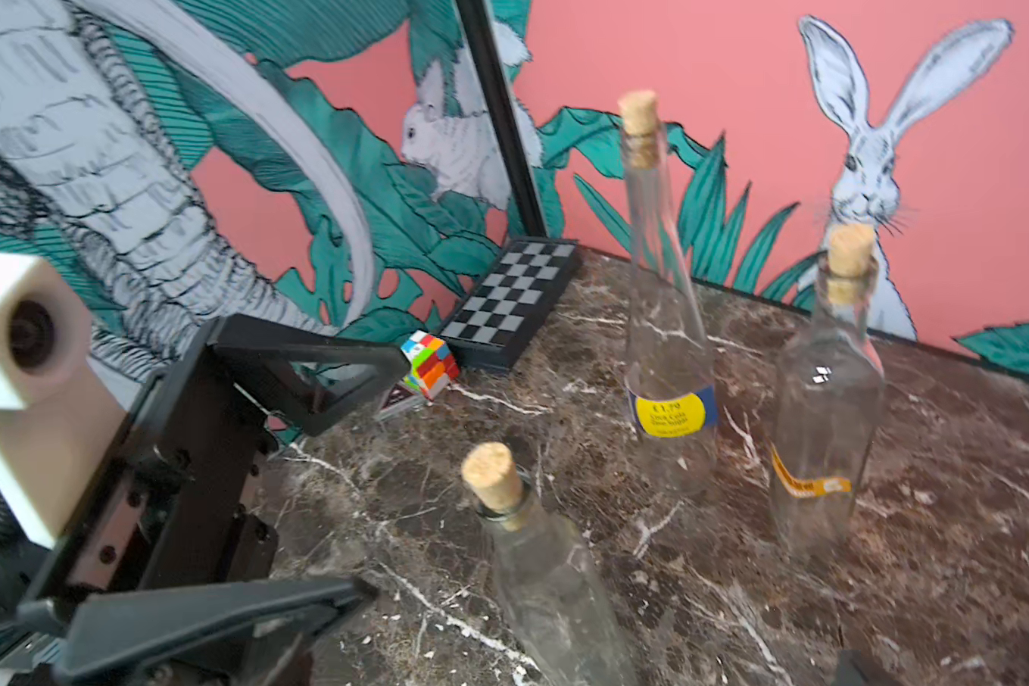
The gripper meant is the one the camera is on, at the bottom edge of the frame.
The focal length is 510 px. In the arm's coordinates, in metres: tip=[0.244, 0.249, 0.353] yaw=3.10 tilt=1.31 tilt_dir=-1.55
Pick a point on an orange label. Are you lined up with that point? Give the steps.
Orange label: pixel (799, 486)
Where the gripper would land if lowered straight down: below the picture
Error right in the picture ≈ 0.121 m
Error up in the picture ≈ 0.193 m
Picture right, in the arm's axes = (cos(yaw), sin(yaw)) = (cos(3.10), sin(3.10)) = (-0.999, 0.042)
Picture up, in the arm's axes = (-sin(yaw), cos(yaw)) = (-0.042, -0.999)
Move = error right × picture right + error up × picture up = 0.121 × (-0.999, 0.042) + 0.193 × (-0.042, -0.999) = (-0.129, -0.188) m
New position = tip + move = (0.244, 0.249) + (-0.129, -0.188) = (0.115, 0.061) m
Distance to move = √((-0.129)² + (-0.188)²) = 0.228 m
Lined up (within 0.02 m)? 0.228 ≥ 0.02, so no
